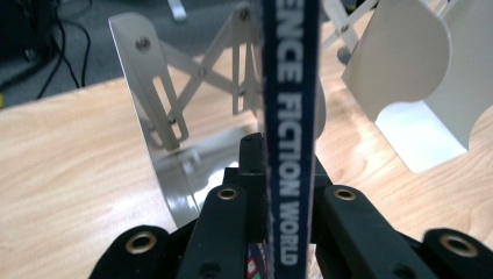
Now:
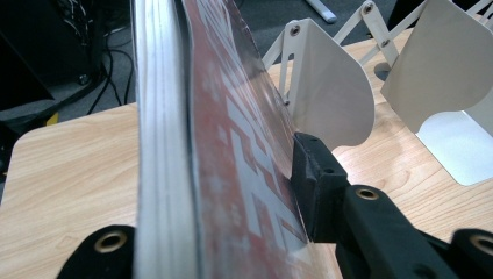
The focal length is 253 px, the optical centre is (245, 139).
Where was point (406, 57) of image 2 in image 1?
[366, 43]
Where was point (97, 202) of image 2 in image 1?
[34, 206]
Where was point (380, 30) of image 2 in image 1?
[339, 15]
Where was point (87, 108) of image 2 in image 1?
[38, 89]
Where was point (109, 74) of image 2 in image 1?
[62, 50]
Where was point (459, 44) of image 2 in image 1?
[415, 34]
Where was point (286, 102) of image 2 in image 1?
[242, 92]
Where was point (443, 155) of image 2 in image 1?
[399, 142]
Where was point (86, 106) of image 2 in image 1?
[37, 86]
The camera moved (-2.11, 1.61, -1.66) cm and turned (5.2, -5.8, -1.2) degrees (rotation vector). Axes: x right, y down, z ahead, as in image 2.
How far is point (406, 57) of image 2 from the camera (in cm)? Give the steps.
In image 1: (366, 43)
Lens distortion: small
Corrected for the turn = (366, 43) rotated by (-5.2, 5.8, 1.2) degrees = (397, 67)
Shift in y = 67 - 57 = 10 px
Pixels from centre = 67 - 139 = -72 px
Depth = (focal length * move down - pixels from centre * move ahead) / shift = (253 * 1.61 - (-72) * (-1.66)) / 10 = (407.33 - 119.52) / 10 = 287.81 / 10 = 28.8 cm
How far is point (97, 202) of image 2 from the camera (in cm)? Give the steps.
In image 1: (34, 206)
Lens distortion: small
Corrected for the turn = (34, 206) rotated by (-5.2, 5.8, 1.2) degrees = (68, 221)
Shift in x = 68 - 97 = -29 px
Pixels from centre = 68 - 245 = -177 px
Depth = (focal length * move right - pixels from centre * move ahead) / shift = (253 * (-2.11) - (-177) * (-1.66)) / (-29) = (-533.83 - 293.82) / (-29) = -827.65 / (-29) = 28.5 cm
